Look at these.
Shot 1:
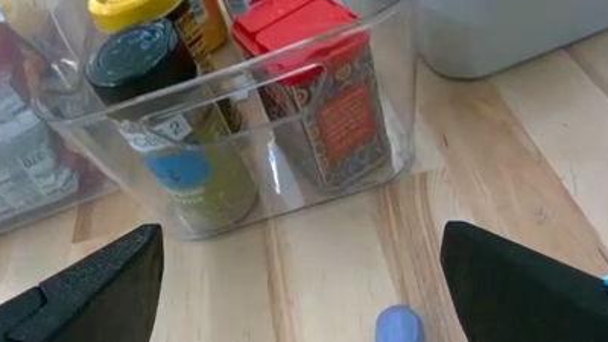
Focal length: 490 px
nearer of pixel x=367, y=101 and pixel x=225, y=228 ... Pixel x=367, y=101
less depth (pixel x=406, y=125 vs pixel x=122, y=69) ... Pixel x=122, y=69
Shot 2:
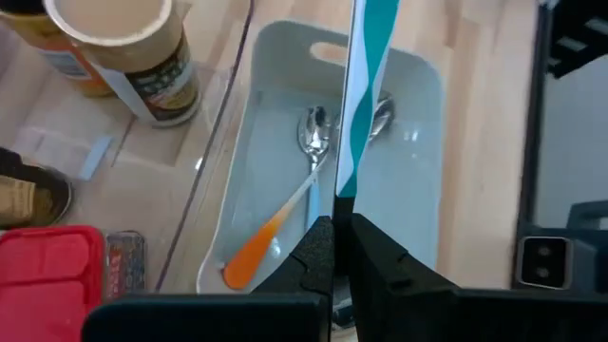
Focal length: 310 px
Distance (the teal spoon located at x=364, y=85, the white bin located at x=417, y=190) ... 16 centimeters
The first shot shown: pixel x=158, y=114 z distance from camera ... 19 centimeters
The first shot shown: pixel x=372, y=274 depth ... 23 centimeters
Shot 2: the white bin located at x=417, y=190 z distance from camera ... 23 centimeters
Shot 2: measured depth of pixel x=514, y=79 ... 33 centimeters
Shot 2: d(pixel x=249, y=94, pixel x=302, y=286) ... 18 centimeters
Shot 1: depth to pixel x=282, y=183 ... 25 centimeters
